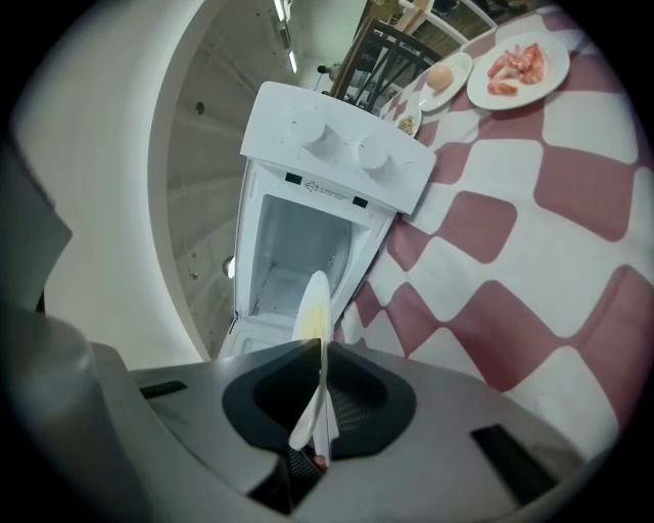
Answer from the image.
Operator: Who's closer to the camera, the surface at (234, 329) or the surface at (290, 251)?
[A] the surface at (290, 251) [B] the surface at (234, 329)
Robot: [B]
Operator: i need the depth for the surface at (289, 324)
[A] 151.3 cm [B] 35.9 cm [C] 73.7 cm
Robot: [B]
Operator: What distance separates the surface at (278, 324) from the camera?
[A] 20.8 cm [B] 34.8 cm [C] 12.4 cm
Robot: [B]
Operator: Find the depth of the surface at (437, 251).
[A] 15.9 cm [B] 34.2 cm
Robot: [A]
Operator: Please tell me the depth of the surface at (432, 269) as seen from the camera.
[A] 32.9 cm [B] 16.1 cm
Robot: [B]
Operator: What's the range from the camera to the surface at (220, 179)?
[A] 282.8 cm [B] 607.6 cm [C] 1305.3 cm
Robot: [A]
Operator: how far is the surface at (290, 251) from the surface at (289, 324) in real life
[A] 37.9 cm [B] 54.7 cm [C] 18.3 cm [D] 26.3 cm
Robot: [D]
